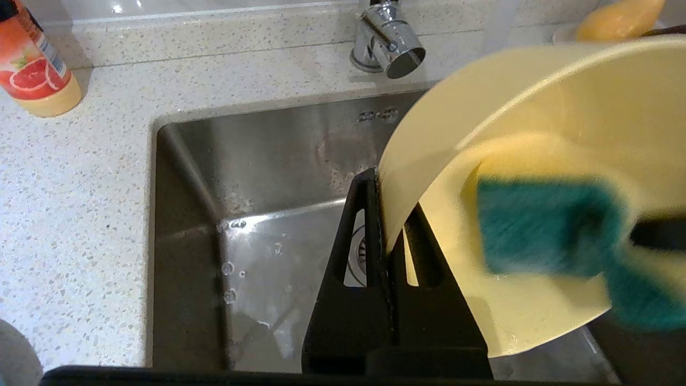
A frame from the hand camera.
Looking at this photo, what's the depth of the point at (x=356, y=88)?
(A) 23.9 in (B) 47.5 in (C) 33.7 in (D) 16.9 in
D
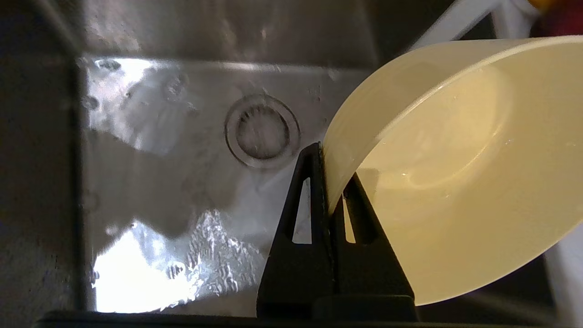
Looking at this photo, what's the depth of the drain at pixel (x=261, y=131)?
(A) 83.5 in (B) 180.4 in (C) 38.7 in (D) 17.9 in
D
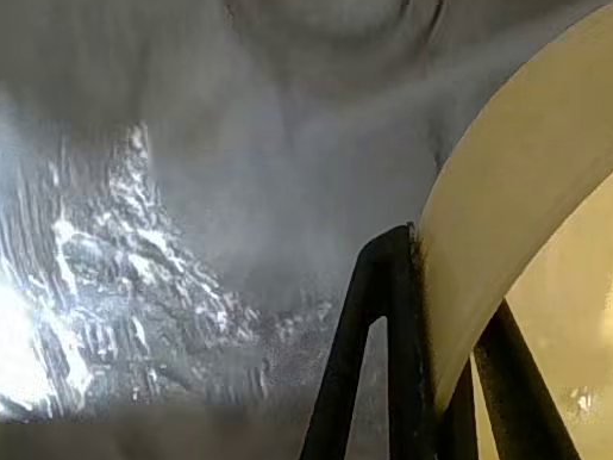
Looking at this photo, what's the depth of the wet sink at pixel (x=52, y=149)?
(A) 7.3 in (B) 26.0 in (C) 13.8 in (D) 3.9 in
C
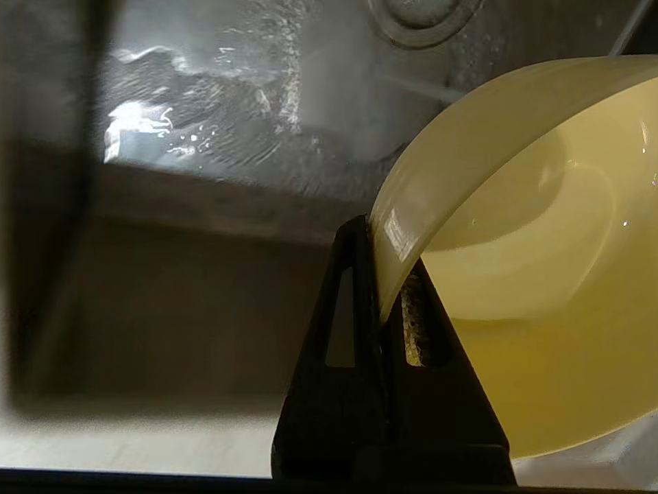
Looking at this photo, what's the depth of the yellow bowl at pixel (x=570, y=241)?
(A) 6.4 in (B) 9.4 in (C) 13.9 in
A
